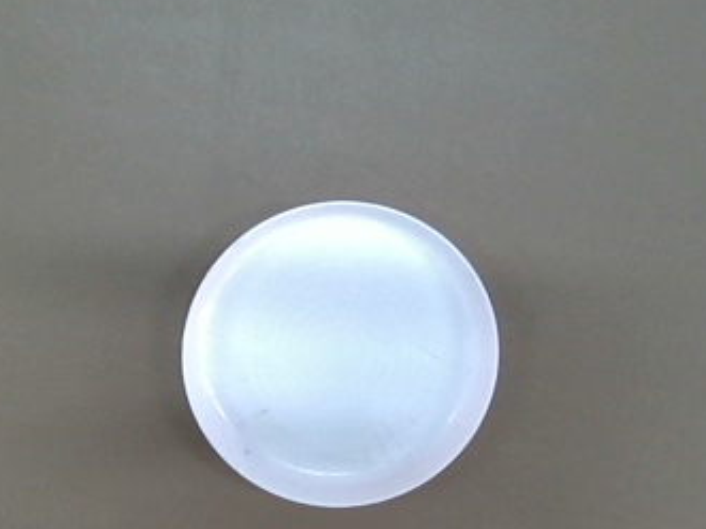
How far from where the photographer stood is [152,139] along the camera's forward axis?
1.555 ft

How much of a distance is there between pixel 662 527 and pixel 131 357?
1.156 ft

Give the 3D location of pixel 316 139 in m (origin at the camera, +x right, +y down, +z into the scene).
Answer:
(-0.022, -0.070, 0.481)

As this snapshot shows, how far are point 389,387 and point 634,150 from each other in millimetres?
193

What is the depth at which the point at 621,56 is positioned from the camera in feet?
1.596

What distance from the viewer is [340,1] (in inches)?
18.54

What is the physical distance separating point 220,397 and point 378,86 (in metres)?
0.202

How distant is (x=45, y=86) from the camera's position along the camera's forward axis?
46.5 cm

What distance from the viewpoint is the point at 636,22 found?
0.484 metres

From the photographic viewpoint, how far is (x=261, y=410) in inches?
19.51

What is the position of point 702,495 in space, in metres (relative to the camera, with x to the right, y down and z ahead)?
(0.219, 0.146, 0.529)

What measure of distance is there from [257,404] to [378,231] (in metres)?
0.126

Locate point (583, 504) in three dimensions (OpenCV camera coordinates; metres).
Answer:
(0.145, 0.152, 0.525)

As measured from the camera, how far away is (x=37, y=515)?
50.1 cm

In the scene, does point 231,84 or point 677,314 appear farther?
point 677,314

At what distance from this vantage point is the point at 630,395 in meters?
0.516

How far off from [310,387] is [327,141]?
144 mm

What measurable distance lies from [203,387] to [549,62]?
268 mm

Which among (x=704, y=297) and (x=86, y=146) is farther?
(x=704, y=297)

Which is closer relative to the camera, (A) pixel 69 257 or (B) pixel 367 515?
(A) pixel 69 257

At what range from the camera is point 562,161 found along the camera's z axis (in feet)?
1.616
